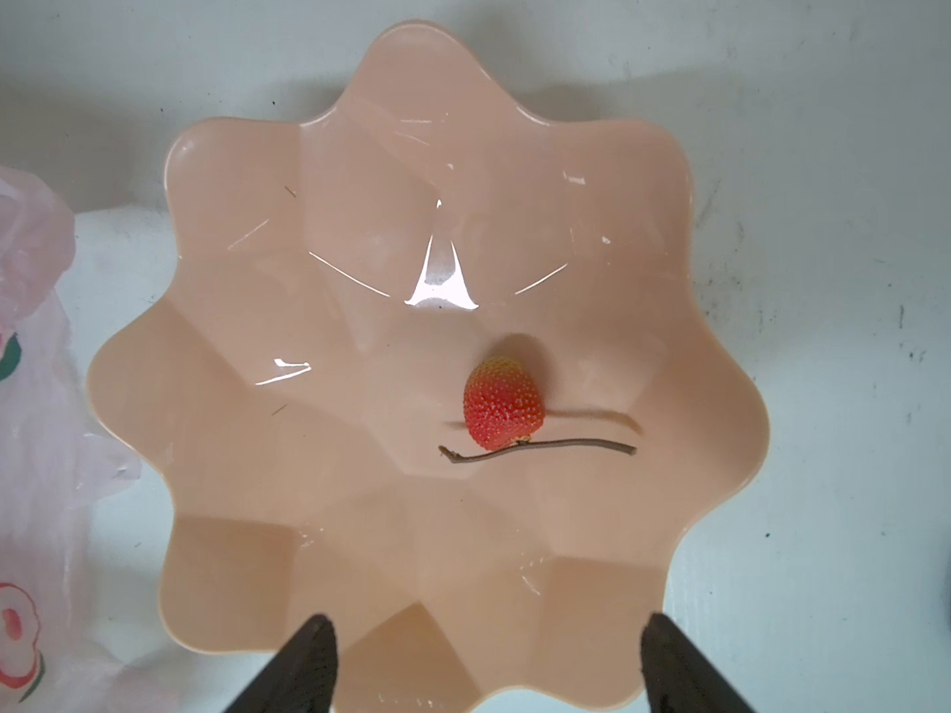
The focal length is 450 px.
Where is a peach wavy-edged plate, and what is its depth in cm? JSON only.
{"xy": [318, 274], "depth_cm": 22.2}
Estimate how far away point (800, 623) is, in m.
0.218
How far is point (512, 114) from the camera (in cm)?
16.7
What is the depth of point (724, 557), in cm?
22.0
